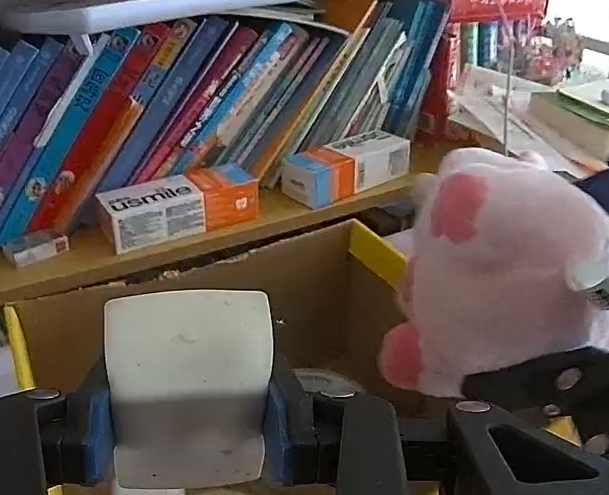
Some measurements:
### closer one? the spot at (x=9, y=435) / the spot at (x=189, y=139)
the spot at (x=9, y=435)

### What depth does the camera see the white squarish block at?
approx. 122 millimeters

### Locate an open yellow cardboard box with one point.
(x=377, y=254)

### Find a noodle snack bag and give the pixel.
noodle snack bag not visible

